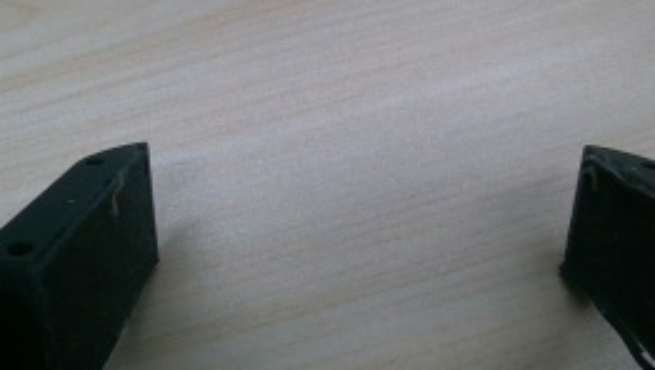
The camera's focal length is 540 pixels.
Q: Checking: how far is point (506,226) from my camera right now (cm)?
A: around 11.2 centimeters
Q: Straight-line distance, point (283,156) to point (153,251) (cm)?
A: around 3.3 centimeters
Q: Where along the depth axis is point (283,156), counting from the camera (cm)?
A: around 11.7 centimeters
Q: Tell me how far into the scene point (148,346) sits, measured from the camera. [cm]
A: around 10.2 centimeters
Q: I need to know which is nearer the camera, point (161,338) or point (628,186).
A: point (628,186)
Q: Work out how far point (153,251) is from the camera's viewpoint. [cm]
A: around 10.3 centimeters
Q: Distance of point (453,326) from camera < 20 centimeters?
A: yes
